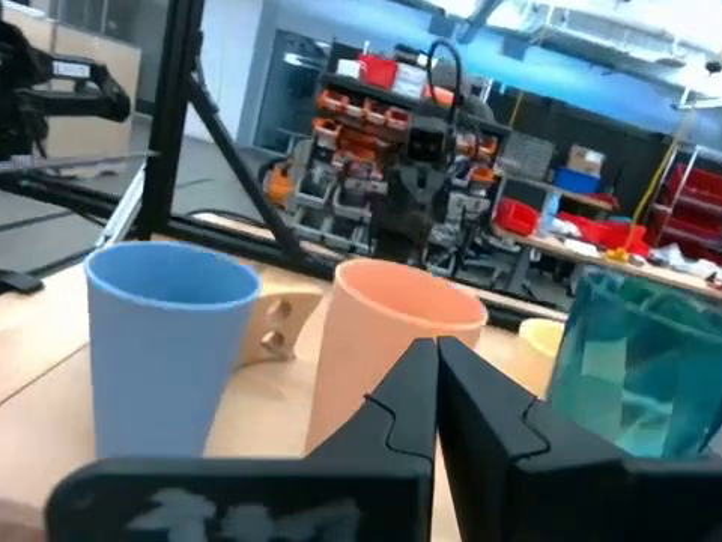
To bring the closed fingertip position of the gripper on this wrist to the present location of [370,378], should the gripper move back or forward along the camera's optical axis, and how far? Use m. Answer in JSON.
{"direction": "forward", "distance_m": 0.106}

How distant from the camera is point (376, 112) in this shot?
2.286m

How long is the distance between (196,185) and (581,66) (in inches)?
143.80

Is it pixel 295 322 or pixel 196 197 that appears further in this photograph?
pixel 196 197

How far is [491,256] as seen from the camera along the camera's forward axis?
3777 mm

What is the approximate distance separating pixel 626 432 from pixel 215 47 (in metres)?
5.320

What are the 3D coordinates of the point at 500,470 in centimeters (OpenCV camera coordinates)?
(1.8, 2.6, 6.1)

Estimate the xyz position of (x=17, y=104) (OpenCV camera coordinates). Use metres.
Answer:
(-0.472, -0.229, 0.689)

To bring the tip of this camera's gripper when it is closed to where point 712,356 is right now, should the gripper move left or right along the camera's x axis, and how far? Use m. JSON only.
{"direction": "right", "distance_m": 0.128}

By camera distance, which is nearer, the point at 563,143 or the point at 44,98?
the point at 44,98

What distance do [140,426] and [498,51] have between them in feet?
16.575

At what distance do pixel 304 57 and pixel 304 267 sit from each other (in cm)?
457.3

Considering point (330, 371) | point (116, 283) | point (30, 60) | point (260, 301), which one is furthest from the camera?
point (30, 60)

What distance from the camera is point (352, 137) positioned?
93.08 inches

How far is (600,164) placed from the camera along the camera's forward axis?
12.774 feet

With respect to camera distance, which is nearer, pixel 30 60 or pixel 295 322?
pixel 295 322

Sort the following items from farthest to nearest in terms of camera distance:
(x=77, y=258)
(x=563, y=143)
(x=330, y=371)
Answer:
1. (x=563, y=143)
2. (x=77, y=258)
3. (x=330, y=371)

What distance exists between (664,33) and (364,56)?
11.483 feet

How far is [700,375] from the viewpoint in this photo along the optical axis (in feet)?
0.641

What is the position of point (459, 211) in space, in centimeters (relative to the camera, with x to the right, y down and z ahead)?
(11.9, -7.2, 58.4)

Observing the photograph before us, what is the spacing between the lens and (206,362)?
0.232m

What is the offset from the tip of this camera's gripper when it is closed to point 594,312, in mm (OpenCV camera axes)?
(94, 0, 115)

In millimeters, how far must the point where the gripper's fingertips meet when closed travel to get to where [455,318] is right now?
151

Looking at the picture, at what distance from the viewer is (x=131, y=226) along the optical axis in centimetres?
71.2

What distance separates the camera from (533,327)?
0.363 meters

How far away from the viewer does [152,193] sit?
71.2 centimetres

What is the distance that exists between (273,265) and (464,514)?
675mm
